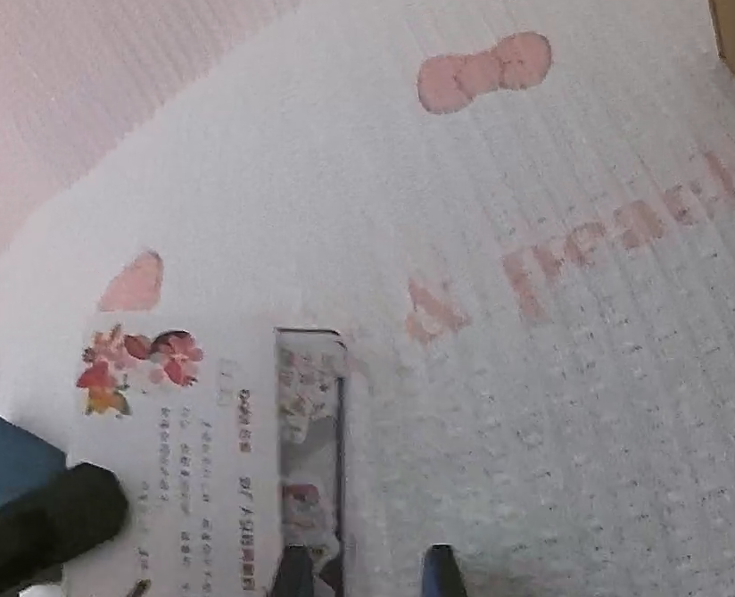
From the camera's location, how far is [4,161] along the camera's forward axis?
0.367 meters

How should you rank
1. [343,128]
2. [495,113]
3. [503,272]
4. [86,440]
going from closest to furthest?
[86,440] < [503,272] < [495,113] < [343,128]

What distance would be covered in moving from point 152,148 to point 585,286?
281 mm

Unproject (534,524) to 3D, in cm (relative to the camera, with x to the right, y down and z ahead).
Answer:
(4.1, 5.3, 11.9)

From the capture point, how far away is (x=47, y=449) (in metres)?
0.224

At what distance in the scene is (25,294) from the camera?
35.4cm

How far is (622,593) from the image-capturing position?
0.330ft

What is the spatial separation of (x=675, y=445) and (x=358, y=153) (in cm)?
15.6

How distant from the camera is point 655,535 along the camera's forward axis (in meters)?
0.103

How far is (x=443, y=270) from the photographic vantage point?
167 millimetres

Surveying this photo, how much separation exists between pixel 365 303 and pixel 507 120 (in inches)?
3.23

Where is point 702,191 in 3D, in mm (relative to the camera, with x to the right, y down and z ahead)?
(94, -35, 133)

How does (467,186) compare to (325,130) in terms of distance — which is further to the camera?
(325,130)

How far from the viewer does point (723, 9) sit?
11.4cm

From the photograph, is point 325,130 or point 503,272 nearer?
point 503,272

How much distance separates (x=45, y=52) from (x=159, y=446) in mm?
320

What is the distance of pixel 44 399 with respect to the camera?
0.901ft
